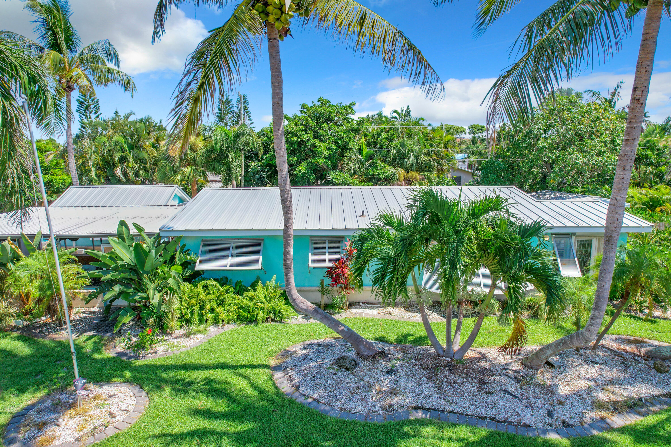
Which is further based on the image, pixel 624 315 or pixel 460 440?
pixel 624 315

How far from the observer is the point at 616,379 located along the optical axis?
20.3 feet

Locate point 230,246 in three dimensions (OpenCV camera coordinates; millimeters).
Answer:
(-3281, 732, 10531)

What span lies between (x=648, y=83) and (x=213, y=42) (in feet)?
21.8

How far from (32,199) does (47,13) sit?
16114 millimetres

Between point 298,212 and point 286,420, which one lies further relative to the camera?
point 298,212

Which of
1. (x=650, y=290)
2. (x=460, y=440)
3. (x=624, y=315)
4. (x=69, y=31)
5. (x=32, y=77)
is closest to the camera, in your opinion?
(x=460, y=440)

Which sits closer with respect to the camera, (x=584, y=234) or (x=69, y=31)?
(x=584, y=234)

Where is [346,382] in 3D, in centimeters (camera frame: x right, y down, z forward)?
(20, 293, 619)

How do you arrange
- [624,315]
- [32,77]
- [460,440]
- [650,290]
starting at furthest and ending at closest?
[624,315], [650,290], [32,77], [460,440]

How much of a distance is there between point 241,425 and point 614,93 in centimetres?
3169

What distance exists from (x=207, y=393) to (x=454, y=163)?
29389 millimetres

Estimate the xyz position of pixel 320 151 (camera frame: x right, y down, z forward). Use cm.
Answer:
(-93, -440, 2064)

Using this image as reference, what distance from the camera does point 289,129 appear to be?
20.9m

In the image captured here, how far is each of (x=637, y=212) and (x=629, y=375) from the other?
11.6 m

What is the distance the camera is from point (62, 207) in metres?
13.7

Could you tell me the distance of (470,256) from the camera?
5508 mm

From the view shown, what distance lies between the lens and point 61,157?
91.5 feet

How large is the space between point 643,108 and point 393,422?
5.95 metres

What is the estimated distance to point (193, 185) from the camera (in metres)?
24.2

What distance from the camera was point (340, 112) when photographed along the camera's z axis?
2167 cm

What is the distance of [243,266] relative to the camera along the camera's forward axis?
10320 millimetres

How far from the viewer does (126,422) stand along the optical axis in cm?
527
